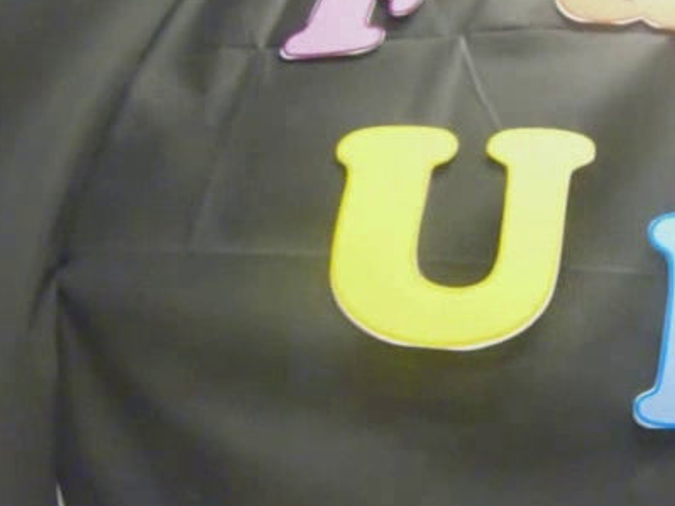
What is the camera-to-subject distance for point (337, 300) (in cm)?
72.0

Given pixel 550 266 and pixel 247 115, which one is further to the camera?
pixel 247 115

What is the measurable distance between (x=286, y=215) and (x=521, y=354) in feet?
1.33

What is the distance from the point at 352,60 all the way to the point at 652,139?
500mm

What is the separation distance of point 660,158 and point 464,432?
0.49 meters

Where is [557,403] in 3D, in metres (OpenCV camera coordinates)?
(0.261, 0.209, 0.593)

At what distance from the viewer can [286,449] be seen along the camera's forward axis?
2.294 ft

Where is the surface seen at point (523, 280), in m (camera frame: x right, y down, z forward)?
(0.231, 0.038, 0.645)

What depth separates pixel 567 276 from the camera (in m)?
0.62

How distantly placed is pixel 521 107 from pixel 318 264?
377 millimetres

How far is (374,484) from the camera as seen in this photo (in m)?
0.65

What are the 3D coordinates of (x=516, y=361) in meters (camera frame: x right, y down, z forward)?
(0.217, 0.150, 0.621)

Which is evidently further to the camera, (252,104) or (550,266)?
(252,104)

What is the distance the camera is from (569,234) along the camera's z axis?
64.7 cm

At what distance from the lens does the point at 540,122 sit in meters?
0.72

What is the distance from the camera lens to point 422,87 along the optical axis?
80.1cm

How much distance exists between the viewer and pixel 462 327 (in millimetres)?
655

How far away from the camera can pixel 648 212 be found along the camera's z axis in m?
0.62

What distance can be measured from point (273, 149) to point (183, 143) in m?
0.20

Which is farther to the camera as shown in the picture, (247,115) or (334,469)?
(247,115)

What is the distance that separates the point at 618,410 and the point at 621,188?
13.28 inches
